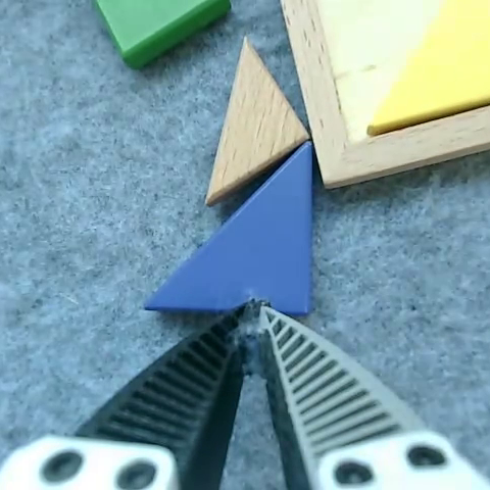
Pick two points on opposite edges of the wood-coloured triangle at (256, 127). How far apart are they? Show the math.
Actual span ~ 2.3 cm
Opposite edges: (225, 120), (307, 140)
Span in pixels = sqrt((307 - 225)**2 + (140 - 120)**2) = 84 px
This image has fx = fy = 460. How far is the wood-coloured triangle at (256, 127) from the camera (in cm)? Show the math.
Distance = focal length * actual span / span in pixels = 460 * 2.3 / 84 = 12.6 cm
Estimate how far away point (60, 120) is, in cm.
14.3
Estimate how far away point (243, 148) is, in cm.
12.5
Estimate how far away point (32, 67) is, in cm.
14.6
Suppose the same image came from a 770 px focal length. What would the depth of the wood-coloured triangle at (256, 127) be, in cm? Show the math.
Distance = focal length * actual span / span in pixels = 770 * 2.3 / 84 = 21.1 cm
